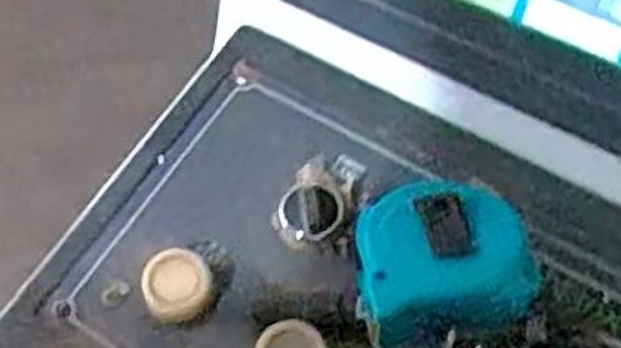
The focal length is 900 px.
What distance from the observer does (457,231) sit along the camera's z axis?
1.192 ft

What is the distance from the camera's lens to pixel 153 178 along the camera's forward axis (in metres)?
0.423

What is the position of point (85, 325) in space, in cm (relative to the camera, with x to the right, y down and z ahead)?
(-10.0, 6.7, 39.2)

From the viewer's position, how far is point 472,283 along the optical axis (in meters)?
0.352

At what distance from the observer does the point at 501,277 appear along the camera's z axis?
353 millimetres

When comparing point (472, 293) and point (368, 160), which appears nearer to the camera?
point (472, 293)

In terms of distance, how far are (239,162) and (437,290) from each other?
119 mm

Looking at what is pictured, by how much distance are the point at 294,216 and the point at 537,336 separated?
0.359 feet

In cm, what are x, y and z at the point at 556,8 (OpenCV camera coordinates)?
(9.7, -6.6, 36.8)

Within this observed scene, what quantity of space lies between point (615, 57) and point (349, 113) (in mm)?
130

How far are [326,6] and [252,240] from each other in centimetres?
11.2

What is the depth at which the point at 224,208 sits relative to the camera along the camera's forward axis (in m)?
0.410

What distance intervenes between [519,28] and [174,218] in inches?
6.73

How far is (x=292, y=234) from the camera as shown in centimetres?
39.7

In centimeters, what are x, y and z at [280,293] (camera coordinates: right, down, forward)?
(-1.3, 5.1, 38.6)

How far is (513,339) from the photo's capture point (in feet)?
1.173

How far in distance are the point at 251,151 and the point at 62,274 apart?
0.104 meters

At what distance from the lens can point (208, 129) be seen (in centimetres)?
43.0

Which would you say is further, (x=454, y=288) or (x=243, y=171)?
(x=243, y=171)

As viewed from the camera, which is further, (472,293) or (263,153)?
(263,153)

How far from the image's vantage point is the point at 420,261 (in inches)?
14.04
